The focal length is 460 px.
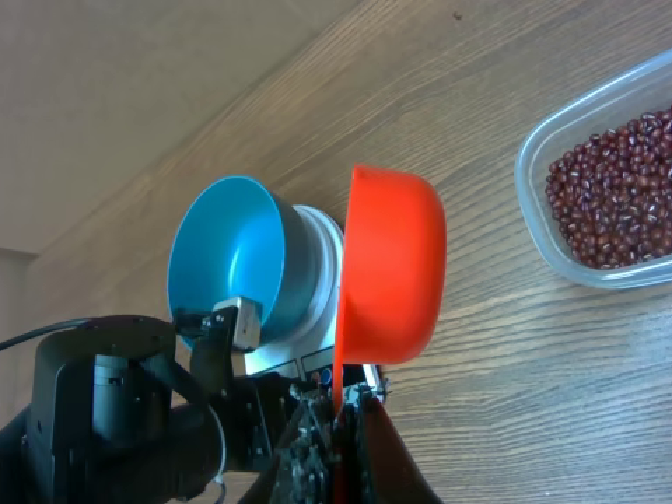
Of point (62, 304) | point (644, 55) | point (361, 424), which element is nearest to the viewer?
point (361, 424)

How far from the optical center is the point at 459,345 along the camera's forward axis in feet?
1.20

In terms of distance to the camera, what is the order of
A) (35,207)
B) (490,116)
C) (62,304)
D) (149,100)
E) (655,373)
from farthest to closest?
1. (62,304)
2. (35,207)
3. (149,100)
4. (490,116)
5. (655,373)

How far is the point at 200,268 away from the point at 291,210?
5.23 inches

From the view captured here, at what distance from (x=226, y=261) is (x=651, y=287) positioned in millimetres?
381

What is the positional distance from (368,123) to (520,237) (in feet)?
0.67

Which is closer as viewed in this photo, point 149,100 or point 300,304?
point 300,304

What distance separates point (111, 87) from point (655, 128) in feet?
1.94

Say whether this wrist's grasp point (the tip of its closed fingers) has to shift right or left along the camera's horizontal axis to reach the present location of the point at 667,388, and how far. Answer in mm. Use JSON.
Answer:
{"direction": "right", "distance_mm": 205}

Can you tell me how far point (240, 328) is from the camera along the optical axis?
354mm

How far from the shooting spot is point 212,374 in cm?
34.5

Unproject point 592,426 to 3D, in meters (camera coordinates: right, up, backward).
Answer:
(0.173, -0.118, -0.298)

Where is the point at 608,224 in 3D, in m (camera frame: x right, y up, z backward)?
(0.167, 0.017, -0.270)

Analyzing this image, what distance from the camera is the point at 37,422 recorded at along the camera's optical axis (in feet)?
0.82

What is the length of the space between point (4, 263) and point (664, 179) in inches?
44.50

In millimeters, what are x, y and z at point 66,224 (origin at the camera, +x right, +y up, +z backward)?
(-508, 52, -874)

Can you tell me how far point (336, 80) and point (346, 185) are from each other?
131 mm

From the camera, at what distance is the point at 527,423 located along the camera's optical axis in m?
0.32

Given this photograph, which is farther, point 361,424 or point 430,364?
point 430,364

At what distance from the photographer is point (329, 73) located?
1.715 ft

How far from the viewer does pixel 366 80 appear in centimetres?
48.6

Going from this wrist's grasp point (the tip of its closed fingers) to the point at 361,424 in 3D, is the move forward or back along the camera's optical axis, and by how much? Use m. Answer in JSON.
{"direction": "back", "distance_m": 0.019}

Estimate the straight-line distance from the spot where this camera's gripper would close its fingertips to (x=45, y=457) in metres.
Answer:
0.23

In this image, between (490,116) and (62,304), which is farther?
(62,304)

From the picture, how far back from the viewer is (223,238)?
0.48 m

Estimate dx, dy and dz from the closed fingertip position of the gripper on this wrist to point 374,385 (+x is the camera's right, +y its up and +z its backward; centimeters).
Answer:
(3.0, -8.1, -29.9)

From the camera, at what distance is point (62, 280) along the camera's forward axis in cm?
88.1
